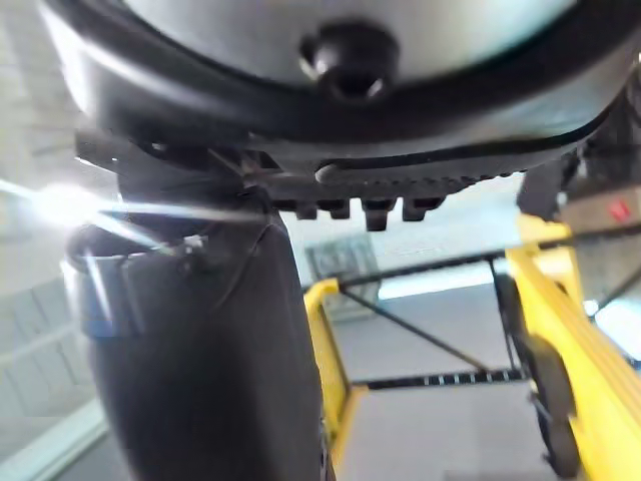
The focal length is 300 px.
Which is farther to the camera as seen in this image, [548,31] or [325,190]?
[325,190]

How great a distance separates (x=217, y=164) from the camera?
0.060 metres

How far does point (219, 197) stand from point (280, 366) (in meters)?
0.037

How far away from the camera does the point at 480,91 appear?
5.1 centimetres

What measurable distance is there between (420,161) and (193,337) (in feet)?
0.186

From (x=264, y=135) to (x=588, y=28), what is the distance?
53 millimetres

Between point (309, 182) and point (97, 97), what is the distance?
0.043 metres

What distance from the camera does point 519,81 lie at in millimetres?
50

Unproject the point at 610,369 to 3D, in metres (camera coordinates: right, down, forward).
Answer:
(0.374, 0.165, 0.393)

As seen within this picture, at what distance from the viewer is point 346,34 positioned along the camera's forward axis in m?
0.043

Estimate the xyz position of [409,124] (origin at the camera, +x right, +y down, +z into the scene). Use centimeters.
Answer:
(1.5, -2.1, 5.4)

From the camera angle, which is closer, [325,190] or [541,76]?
[541,76]

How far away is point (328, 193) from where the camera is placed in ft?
0.266

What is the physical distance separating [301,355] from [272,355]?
0.40 inches

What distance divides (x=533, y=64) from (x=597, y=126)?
2.8cm

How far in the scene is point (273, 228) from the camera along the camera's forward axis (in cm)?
6.4

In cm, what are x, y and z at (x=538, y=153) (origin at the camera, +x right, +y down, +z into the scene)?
(4.5, -1.9, 6.5)

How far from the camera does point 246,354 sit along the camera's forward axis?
0.056 m

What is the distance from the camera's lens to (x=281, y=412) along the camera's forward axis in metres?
0.063

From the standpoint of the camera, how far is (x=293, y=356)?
2.60 inches

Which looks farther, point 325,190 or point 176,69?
point 325,190
